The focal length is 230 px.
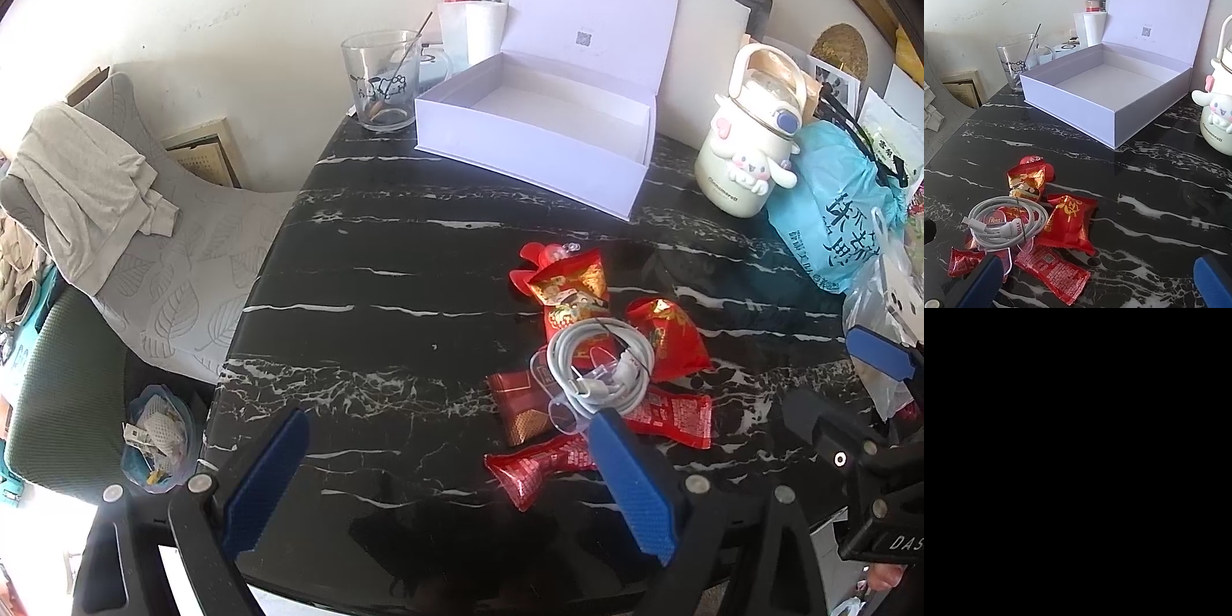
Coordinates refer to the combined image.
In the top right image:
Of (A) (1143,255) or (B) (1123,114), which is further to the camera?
(B) (1123,114)

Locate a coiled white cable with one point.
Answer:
(1005,221)

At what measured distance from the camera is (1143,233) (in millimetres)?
210

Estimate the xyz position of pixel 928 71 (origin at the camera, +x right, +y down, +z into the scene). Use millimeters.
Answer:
(-675, -396, 825)

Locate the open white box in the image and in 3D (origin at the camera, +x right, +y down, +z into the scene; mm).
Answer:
(1100, 92), at (40, -116, 414)

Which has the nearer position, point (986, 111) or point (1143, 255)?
point (1143, 255)

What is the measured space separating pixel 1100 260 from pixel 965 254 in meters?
0.142

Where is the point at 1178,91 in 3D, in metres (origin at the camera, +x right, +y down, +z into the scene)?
(0.170, -0.113, 0.361)

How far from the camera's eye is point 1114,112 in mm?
262

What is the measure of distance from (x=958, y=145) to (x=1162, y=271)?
14.21 inches

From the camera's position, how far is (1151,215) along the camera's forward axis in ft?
0.730

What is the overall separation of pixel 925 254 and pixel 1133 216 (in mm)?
255

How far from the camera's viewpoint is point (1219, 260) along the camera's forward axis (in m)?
0.174

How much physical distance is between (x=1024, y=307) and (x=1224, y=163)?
296mm

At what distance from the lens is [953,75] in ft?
3.205

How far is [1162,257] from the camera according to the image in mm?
187

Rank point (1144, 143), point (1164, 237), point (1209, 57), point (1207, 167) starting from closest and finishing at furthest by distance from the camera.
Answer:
point (1164, 237) → point (1207, 167) → point (1144, 143) → point (1209, 57)

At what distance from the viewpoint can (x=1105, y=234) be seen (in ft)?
0.703

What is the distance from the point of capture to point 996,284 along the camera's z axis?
0.295 feet
